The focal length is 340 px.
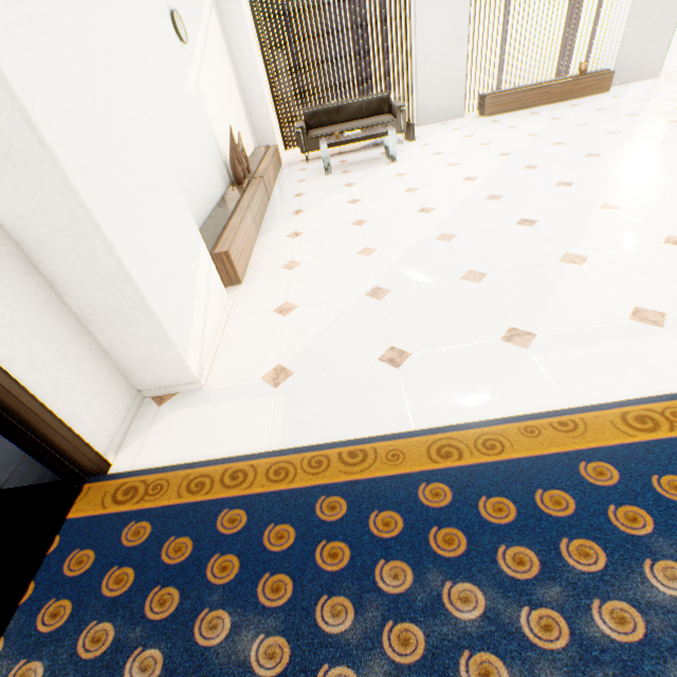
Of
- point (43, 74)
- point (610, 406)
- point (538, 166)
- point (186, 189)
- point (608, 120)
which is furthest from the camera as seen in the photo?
point (608, 120)

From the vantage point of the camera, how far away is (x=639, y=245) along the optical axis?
2.56 meters

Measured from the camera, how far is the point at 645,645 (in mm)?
997

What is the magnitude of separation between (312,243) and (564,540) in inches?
124

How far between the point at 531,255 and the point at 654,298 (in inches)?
33.5

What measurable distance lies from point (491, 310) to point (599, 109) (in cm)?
627

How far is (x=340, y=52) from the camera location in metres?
50.0

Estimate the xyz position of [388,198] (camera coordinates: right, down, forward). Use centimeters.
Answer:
(64, -177, 428)

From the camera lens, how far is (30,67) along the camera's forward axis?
128cm

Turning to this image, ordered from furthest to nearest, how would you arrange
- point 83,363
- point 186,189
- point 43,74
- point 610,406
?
point 186,189
point 83,363
point 610,406
point 43,74

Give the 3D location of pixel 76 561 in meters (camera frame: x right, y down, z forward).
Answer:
(-1.14, 0.97, 1.47)

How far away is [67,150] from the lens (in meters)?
1.40

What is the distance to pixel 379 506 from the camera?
143 centimetres

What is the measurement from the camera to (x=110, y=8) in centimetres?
256

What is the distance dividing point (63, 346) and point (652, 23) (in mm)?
10701

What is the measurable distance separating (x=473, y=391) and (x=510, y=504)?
590 mm

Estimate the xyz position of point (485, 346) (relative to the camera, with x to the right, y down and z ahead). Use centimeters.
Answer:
(88, 5, 204)

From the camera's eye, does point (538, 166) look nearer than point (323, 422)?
No

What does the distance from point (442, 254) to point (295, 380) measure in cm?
178

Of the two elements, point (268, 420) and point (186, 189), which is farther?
point (186, 189)

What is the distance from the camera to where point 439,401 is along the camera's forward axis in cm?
179

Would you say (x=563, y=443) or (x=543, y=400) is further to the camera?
(x=543, y=400)

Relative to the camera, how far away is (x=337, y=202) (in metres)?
4.49
